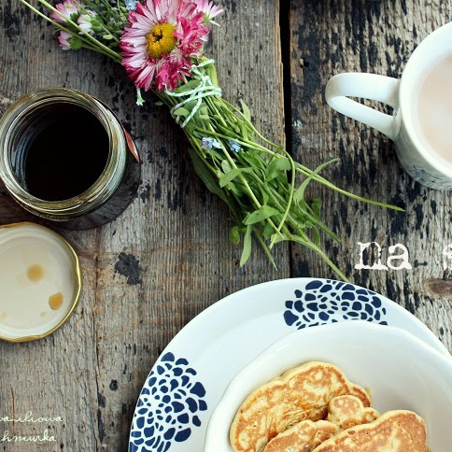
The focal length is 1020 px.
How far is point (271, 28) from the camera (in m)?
0.655
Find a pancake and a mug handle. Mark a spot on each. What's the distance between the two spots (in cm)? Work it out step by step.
Pancake: at (349, 412), depth ~ 58.8 cm
Mug handle: at (365, 91), depth ~ 57.3 cm
Difference across the image ~ 18.3 cm
Depth difference = 58.8 - 57.3 = 1.5 cm
Distance = sqrt(difference across the image**2 + depth difference**2) = sqrt(18.3**2 + 1.5**2) = 18.4 cm
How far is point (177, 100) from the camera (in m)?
0.623
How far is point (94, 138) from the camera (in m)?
0.608
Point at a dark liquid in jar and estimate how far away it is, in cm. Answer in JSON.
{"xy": [64, 152], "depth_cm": 60.9}
